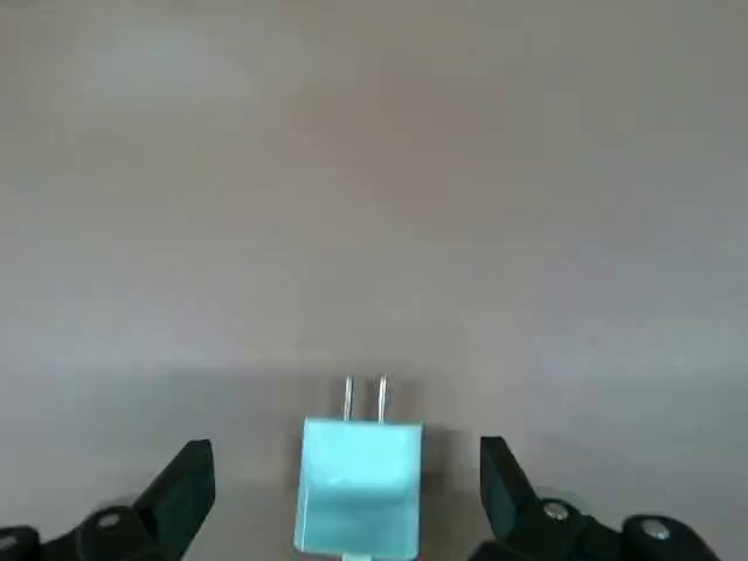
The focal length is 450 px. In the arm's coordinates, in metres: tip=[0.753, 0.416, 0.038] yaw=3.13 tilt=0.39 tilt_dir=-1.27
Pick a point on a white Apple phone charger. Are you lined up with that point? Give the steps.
White Apple phone charger: pixel (360, 482)
Where the gripper would land: (351, 440)
Error right in the image: about 0.003 m
Error up in the image: about -0.013 m
Image right, in the arm's axes = (cos(yaw), sin(yaw)) = (cos(3.13), sin(3.13)) = (-1.000, 0.012)
Image up, in the arm's axes = (-sin(yaw), cos(yaw)) = (-0.012, -1.000)
Move = error right * image right + error up * image up = 0.003 * (-1.000, 0.012) + (-0.013) * (-0.012, -1.000) = (-0.003, 0.013) m
New position = tip + move = (0.753, 0.416) + (-0.003, 0.013) = (0.750, 0.429) m
Length of the move = sqrt((-0.003)^2 + 0.013^2) = 0.013 m
Lined up (within 0.02 m)? 0.013 < 0.02, so yes
